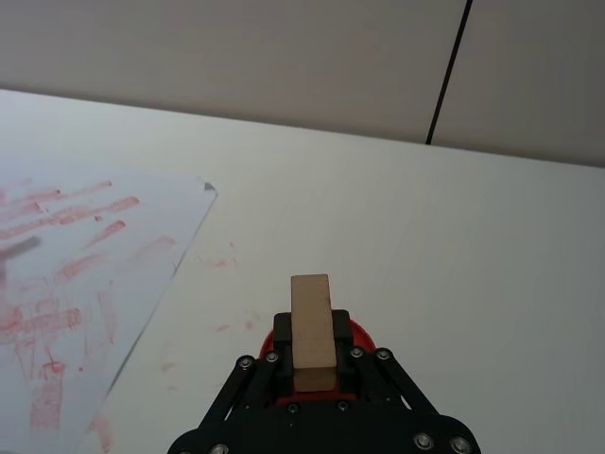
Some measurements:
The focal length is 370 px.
length of the stamp near x=311, y=326: 4.8 cm.
the stamp near x=311, y=326 z-depth: 15.5 cm.
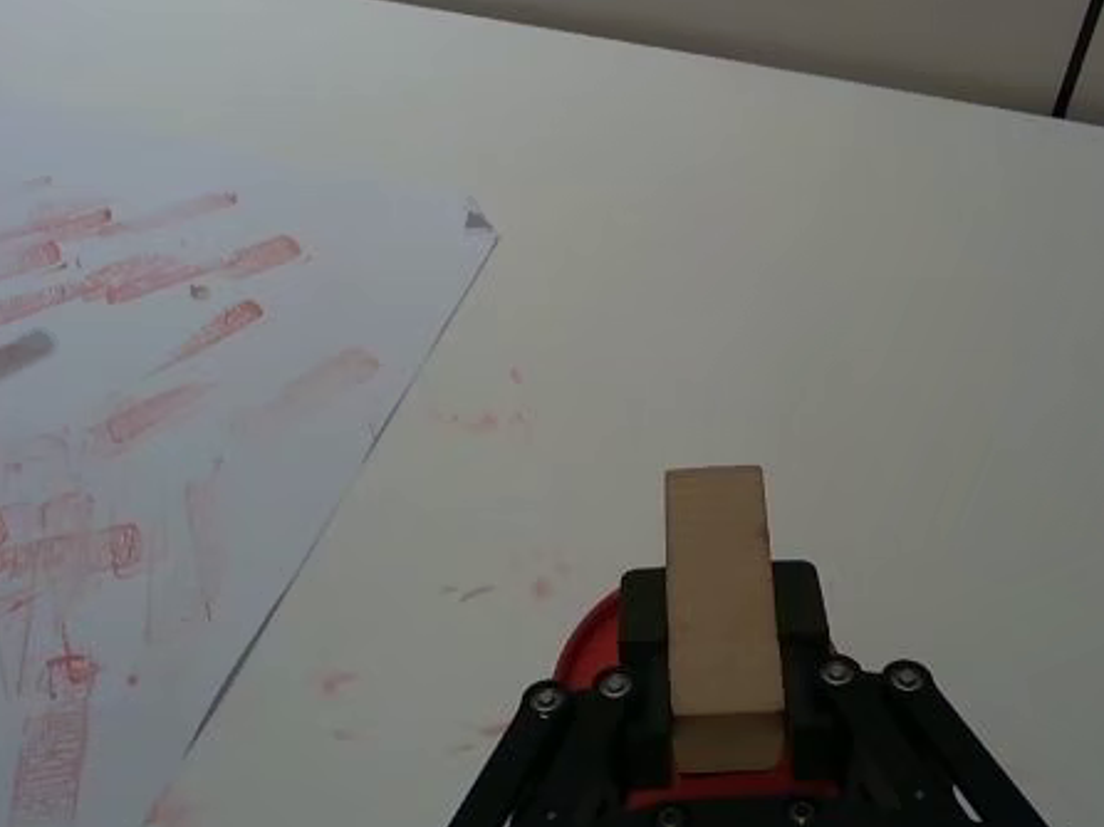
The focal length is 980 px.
the stamp near x=721, y=605 z-depth: 15.5 cm.
